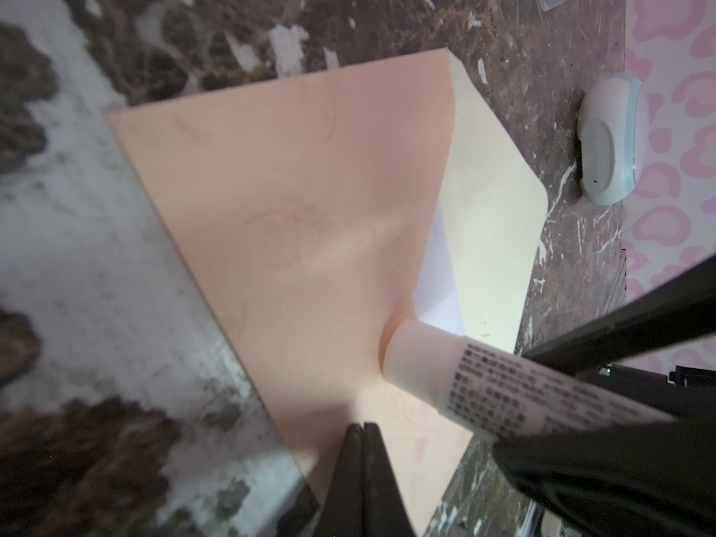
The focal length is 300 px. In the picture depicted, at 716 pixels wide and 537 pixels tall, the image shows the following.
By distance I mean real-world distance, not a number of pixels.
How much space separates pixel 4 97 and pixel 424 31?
0.118m

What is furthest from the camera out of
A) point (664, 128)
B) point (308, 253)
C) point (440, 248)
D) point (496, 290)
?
point (664, 128)

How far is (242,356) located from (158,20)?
0.215ft

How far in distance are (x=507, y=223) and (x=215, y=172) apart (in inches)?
6.12

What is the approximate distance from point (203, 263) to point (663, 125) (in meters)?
0.691

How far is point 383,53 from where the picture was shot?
98 millimetres

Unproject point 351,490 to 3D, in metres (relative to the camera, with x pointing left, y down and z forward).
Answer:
(0.001, 0.046, 0.066)

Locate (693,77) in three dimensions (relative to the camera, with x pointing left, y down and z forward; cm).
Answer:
(-48.9, -26.0, 43.3)

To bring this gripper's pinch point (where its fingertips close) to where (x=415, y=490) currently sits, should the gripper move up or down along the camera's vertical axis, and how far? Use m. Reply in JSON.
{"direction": "down", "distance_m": 0.035}

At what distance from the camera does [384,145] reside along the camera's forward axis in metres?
0.098

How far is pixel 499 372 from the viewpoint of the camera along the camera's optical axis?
83 mm

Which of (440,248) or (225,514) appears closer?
(225,514)

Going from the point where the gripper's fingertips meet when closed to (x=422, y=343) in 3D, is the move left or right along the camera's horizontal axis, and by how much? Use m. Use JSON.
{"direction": "right", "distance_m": 0.021}

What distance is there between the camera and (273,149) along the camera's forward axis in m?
0.073

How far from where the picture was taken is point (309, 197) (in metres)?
0.080

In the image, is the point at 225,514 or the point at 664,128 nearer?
the point at 225,514

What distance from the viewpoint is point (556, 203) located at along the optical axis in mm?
238

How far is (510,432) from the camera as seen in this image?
0.078m

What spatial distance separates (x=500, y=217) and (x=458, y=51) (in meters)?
0.078

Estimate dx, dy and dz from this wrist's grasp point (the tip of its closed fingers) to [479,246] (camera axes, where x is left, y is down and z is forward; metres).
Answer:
(-0.060, -0.061, 0.054)

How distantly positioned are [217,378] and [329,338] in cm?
3.0

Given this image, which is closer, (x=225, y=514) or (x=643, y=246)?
(x=225, y=514)

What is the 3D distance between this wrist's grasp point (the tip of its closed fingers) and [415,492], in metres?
0.053

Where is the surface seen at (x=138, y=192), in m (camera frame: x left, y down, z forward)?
(0.041, -0.013, 0.057)

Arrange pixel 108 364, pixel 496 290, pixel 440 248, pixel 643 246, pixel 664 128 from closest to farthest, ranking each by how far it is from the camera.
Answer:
1. pixel 108 364
2. pixel 440 248
3. pixel 496 290
4. pixel 664 128
5. pixel 643 246

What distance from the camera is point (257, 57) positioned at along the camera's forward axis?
7.0cm

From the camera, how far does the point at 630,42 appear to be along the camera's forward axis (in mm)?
460
